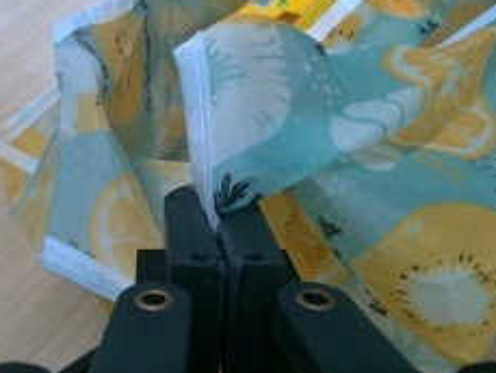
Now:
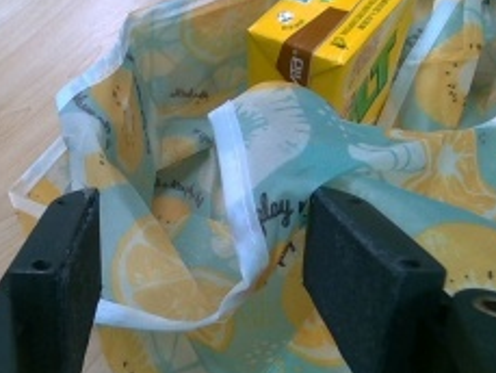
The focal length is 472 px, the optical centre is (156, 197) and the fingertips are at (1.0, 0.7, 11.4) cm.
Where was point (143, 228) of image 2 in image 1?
[130, 182]
